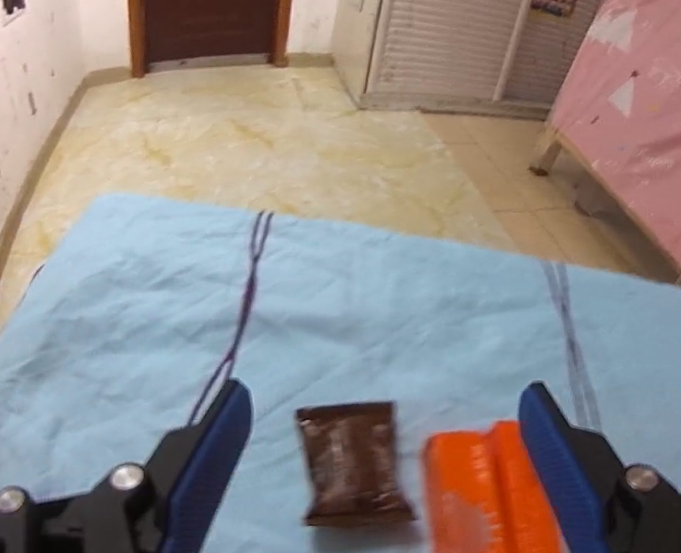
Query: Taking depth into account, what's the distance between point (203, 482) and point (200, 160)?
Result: 1.73 metres or so.
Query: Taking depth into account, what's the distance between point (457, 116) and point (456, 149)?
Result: 0.38 metres or so.
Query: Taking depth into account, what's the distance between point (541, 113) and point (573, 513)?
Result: 2.71 metres or so.
